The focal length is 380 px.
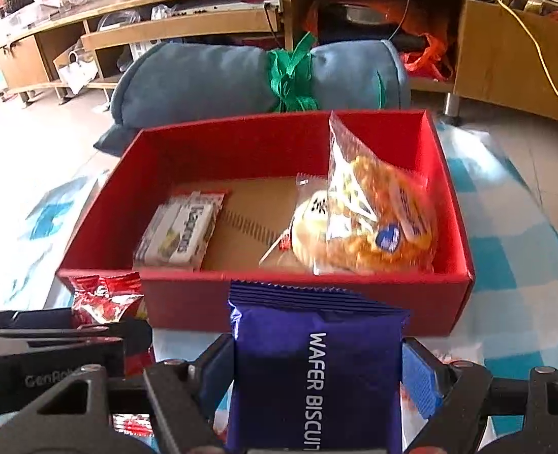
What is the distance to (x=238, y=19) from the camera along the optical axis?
0.789 metres

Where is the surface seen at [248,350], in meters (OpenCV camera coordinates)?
(-0.011, 0.043, 0.127)

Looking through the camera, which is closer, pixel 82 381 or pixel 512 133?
pixel 82 381

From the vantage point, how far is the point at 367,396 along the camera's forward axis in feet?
0.384

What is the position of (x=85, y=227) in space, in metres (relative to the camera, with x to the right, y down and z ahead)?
(-0.154, -0.002, 0.274)

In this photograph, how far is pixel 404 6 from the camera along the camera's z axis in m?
0.719

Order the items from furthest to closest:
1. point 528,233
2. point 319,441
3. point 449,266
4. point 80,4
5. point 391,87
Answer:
1. point 80,4
2. point 391,87
3. point 528,233
4. point 449,266
5. point 319,441

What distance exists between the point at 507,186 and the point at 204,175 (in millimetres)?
301

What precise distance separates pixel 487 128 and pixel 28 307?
1.022 meters

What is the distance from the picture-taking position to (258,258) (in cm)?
30.5

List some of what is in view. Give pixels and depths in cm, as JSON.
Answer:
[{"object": "wooden TV bench", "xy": [261, 8], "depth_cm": 75.7}, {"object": "red box", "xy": [194, 302], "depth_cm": 23.6}, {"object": "dark blue wafer biscuit packet", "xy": [317, 380], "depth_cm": 12.1}]

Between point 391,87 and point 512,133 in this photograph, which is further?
point 512,133

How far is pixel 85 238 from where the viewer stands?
0.273m

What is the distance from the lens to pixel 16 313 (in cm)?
17.7

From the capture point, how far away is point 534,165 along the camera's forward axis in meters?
0.756

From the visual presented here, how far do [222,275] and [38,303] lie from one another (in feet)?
0.754

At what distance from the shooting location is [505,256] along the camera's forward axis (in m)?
0.267

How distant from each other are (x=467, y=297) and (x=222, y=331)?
6.56 inches
